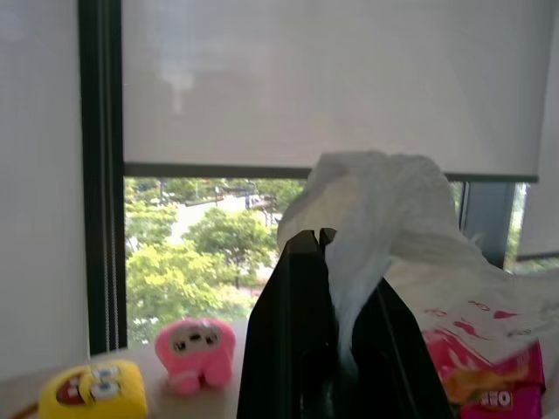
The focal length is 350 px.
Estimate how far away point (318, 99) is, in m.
0.73
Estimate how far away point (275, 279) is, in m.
0.07
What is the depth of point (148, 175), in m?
0.65
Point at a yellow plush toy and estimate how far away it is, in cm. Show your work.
Location: (88, 394)
Endpoints: (43, 388), (144, 388)
Span in pixels = 144 − 43 = 101 px
Actual span ≈ 9.1 cm
Distance = focal length × actual span / span in pixels = 350 × 9.1 / 101 = 31.5 cm
